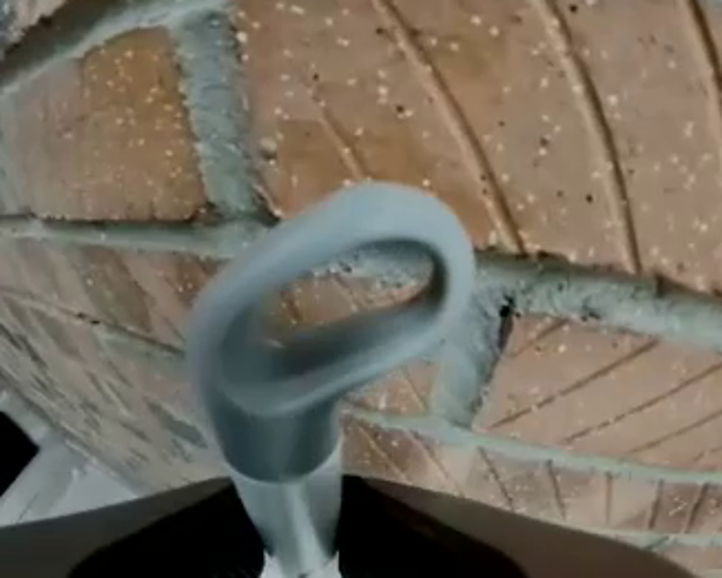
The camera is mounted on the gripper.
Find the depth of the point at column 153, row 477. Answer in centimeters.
39 centimeters.
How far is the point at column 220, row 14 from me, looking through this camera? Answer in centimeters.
It's roughly 5 centimeters from the lens.
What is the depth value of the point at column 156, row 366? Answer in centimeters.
Close to 14 centimeters.
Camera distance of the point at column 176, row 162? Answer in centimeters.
It's 7 centimeters away.
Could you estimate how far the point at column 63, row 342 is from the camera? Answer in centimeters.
I'd say 18 centimeters.
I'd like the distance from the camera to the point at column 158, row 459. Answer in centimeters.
It's roughly 29 centimeters from the lens.
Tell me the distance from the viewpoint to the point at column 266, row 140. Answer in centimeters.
Approximately 6 centimeters.
